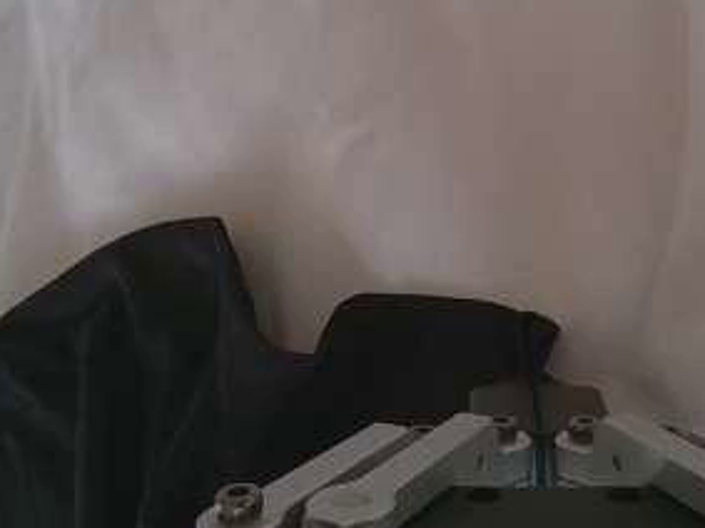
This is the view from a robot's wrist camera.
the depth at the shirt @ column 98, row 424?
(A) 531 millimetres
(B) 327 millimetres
(B)
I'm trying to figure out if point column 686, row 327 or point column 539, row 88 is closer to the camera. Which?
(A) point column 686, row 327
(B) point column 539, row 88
(A)
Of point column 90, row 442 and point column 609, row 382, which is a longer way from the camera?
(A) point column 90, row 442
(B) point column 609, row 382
(A)
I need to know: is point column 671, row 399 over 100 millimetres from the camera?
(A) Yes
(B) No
(A)
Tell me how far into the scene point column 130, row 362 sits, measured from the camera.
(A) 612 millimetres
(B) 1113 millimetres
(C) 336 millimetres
(C)
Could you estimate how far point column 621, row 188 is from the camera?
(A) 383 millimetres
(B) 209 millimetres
(B)
